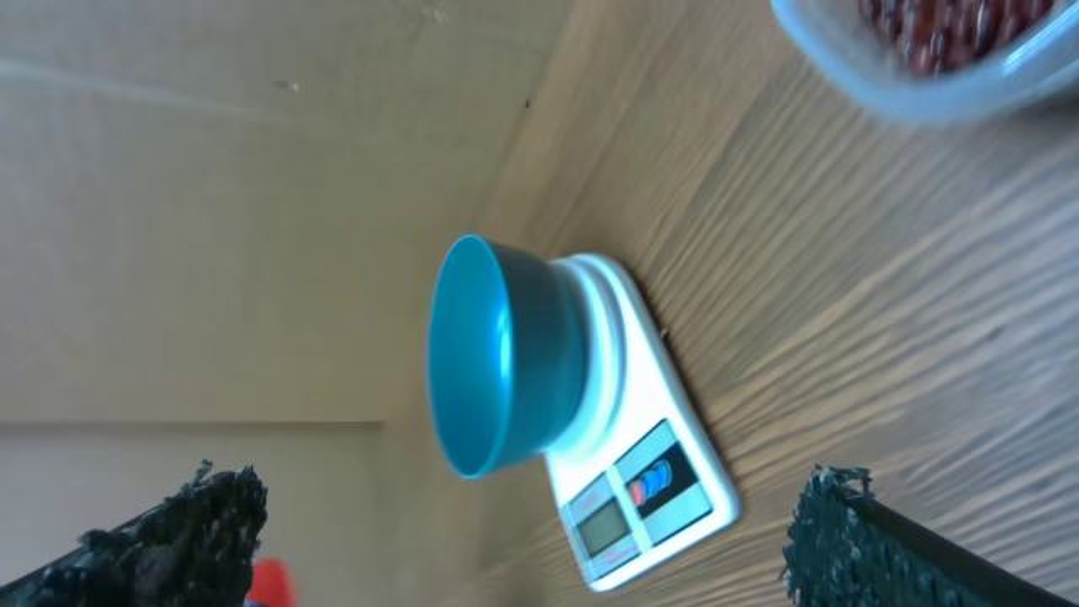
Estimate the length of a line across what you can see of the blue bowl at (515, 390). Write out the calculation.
True span ~ 13.5 cm
Opposite edges: (506, 247), (506, 464)
Apparent span = 464 - 247 = 217 px
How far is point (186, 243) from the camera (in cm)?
60.2
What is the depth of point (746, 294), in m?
0.294
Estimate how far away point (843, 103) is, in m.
0.249
